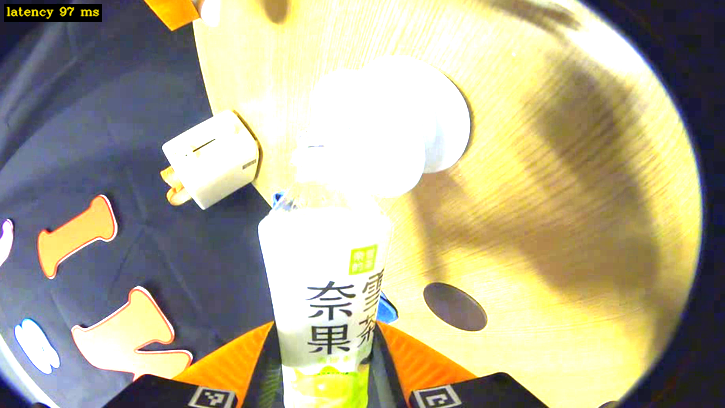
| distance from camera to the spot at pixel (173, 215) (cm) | 47.6 |
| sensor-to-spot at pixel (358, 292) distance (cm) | 9.1 |
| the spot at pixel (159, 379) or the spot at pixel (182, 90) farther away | spot at pixel (182, 90) |
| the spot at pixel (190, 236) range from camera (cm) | 46.3 |
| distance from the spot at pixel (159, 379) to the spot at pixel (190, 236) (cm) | 51.9 |
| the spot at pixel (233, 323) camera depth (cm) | 39.1 |
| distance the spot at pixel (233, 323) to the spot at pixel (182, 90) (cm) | 63.5 |
